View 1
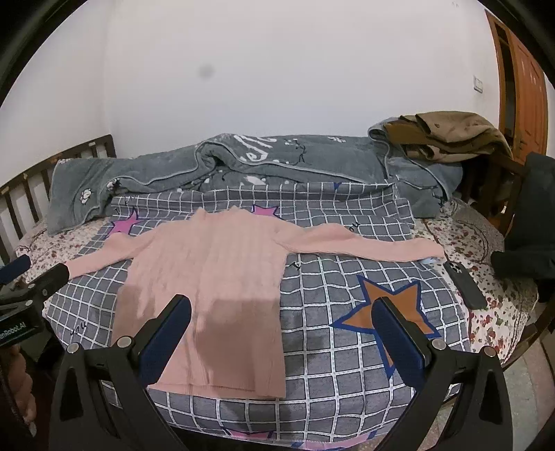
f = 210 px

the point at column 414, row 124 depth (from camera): 55.3 cm
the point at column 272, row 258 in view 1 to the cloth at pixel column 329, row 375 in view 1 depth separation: 18.4 cm
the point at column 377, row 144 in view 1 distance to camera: 66.7 cm
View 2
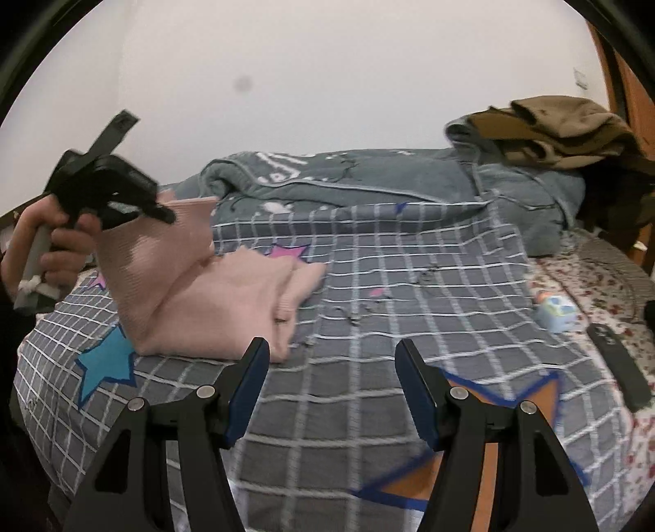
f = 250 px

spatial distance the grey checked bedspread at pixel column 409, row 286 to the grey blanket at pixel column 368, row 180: 27.8 cm
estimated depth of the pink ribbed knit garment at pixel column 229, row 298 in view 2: 27.0 cm
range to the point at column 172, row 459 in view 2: 13.4 cm
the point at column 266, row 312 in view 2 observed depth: 28.2 cm
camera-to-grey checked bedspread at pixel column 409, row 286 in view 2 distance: 34.3 cm
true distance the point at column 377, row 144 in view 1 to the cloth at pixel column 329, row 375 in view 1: 72.6 cm
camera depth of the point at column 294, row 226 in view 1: 55.9 cm
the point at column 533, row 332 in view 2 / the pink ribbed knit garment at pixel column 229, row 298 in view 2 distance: 35.0 cm
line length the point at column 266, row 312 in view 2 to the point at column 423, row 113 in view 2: 83.8 cm
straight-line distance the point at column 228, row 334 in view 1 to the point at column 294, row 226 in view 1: 34.1 cm
